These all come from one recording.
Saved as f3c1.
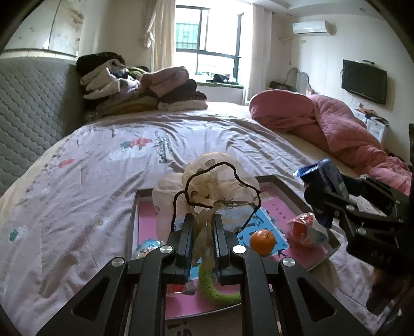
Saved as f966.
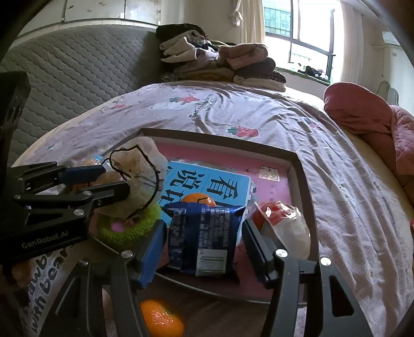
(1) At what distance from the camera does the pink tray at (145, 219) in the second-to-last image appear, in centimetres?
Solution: About 25.5 cm
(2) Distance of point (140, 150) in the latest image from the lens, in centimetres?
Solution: About 14.5 cm
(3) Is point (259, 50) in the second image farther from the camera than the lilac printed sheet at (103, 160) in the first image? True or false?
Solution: True
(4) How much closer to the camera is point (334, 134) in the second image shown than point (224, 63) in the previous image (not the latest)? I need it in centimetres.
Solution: 251.5 cm
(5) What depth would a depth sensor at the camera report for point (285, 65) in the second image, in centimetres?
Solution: About 202.0 cm
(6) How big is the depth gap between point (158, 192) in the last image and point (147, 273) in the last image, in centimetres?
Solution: About 8.0 cm
